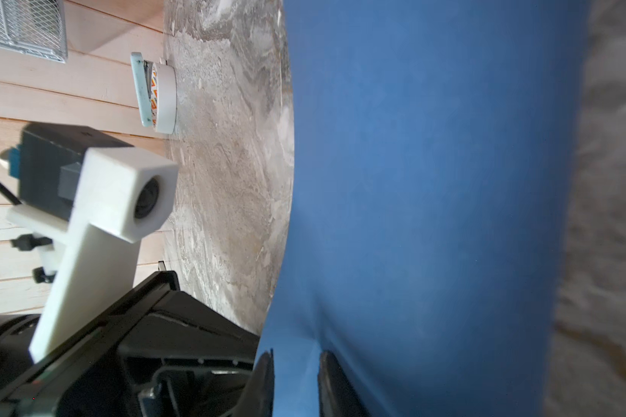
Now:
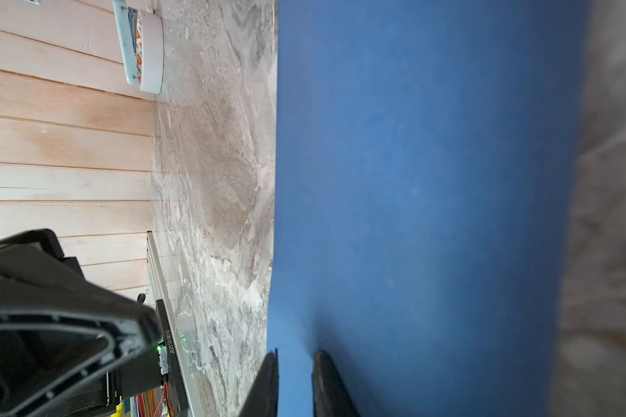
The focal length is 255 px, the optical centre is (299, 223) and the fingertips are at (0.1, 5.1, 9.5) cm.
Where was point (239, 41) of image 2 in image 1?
[251, 95]
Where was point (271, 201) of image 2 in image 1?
[285, 230]
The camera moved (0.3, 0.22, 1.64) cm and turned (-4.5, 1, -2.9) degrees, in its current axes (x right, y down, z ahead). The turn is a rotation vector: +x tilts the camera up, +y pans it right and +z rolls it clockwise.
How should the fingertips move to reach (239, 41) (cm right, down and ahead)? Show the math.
Same point in image 1: (251, 95)
Lens distortion: small, but non-square pixels can throw off triangulation
Depth ≈ 13.9 cm
Right of the camera ≈ -3.3 cm
Down from the camera ≈ -9.2 cm
Offset = (right, down, depth) − fingertips = (-3.3, -9.2, 13.9) − (0.1, 5.1, 9.5) = (-3.4, -14.3, 4.4) cm
Would closing now pinch that exact spot? no
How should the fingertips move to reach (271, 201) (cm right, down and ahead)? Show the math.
Same point in image 1: (285, 230)
Lens distortion: small, but non-square pixels can throw off triangulation
Depth ≈ 12.1 cm
Right of the camera = (x − centre x) × depth / focal length = (271 − 299) × 12.1 / 255 = -1.3 cm
Down from the camera = (y − centre y) × depth / focal length = (201 − 223) × 12.1 / 255 = -1.0 cm
Offset = (right, down, depth) − fingertips = (-1.3, -1.0, 12.1) − (0.1, 5.1, 9.5) = (-1.4, -6.1, 2.6) cm
Would closing now pinch that exact spot? no
